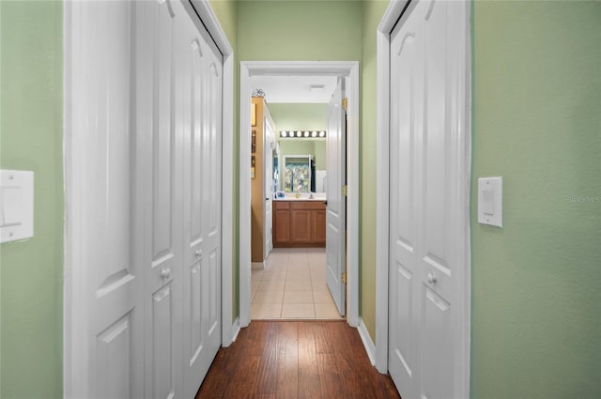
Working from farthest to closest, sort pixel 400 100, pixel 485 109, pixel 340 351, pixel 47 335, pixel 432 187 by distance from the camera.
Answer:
pixel 340 351
pixel 400 100
pixel 432 187
pixel 485 109
pixel 47 335

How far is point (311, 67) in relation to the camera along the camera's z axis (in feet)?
7.46

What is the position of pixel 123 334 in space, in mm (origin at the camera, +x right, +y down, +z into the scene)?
(-541, 413, 877)

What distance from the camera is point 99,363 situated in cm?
75

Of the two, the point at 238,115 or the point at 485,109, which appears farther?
the point at 238,115

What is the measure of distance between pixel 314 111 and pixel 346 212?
11.9 feet

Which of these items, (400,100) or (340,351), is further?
(340,351)

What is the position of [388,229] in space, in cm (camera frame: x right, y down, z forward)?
(52, 18, 170)

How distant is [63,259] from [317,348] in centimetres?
175

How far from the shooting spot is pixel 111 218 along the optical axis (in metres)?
0.80

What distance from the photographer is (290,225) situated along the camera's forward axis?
5.25m

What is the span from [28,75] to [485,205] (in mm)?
1085

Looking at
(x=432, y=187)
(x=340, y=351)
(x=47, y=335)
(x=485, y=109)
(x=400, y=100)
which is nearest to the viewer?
(x=47, y=335)

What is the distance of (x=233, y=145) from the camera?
209cm

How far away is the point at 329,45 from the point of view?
228 cm

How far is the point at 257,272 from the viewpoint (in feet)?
12.4

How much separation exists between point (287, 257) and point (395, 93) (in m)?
3.45

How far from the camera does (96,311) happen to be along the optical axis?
2.38ft

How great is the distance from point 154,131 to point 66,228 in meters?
0.52

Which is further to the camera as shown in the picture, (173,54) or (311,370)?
(311,370)

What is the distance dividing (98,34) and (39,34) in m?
0.17

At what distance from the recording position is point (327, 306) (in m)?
2.69

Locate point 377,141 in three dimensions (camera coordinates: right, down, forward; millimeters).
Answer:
(476, -362, 1786)
